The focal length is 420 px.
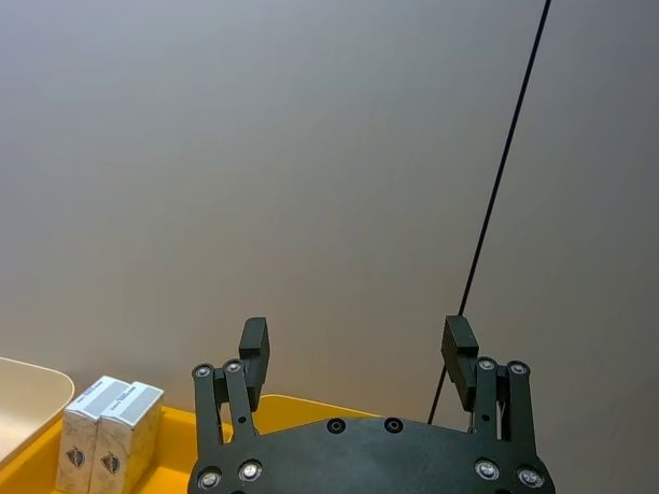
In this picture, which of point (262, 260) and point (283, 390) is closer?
point (262, 260)

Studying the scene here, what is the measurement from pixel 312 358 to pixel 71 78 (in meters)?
0.37

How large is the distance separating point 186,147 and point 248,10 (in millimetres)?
137

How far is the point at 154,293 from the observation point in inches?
17.81

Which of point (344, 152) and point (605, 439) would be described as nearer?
point (344, 152)

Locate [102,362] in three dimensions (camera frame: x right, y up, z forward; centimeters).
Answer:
(-25.8, -13.1, 48.0)

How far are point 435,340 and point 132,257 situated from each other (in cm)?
32.6

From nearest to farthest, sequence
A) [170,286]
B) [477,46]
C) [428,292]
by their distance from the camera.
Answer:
[477,46]
[428,292]
[170,286]

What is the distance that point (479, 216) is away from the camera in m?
0.39

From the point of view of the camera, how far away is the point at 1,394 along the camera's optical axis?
492 mm

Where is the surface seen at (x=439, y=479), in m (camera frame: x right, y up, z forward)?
(0.027, -0.058, 0.104)

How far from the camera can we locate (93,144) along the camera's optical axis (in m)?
0.42

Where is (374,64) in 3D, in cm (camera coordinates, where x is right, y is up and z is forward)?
(3.9, 16.2, 37.1)

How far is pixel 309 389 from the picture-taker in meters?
0.46

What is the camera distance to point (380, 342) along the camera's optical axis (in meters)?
0.44

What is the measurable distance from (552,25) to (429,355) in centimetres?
32.0

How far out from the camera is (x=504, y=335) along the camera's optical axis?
0.42 metres

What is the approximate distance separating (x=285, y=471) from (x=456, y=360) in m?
0.08

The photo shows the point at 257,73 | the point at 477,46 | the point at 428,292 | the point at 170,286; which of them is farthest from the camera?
the point at 170,286

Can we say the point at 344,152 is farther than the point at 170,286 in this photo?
No

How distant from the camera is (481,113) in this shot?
1.217 feet

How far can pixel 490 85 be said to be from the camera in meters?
0.36

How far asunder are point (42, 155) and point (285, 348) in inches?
12.57
